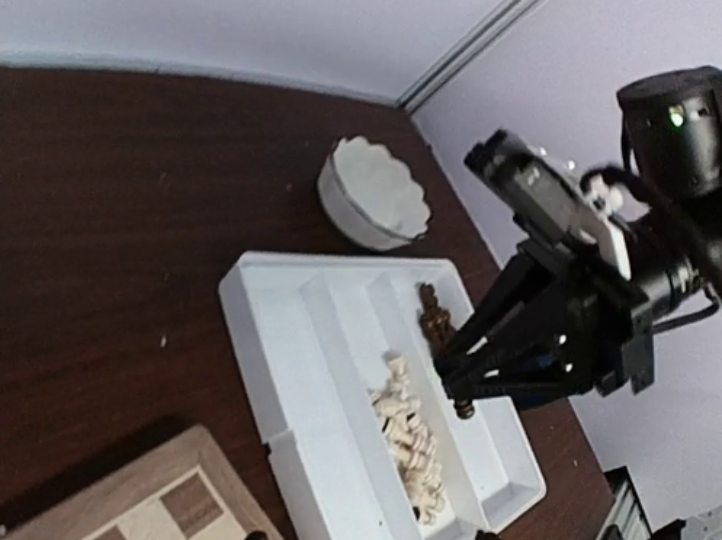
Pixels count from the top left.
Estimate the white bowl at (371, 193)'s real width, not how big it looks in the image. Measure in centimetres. 12.5 centimeters.
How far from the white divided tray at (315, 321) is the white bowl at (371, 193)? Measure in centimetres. 17.2 centimeters.
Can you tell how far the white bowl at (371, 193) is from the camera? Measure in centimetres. 51.2 centimeters.
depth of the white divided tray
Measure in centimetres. 41.3 centimeters.
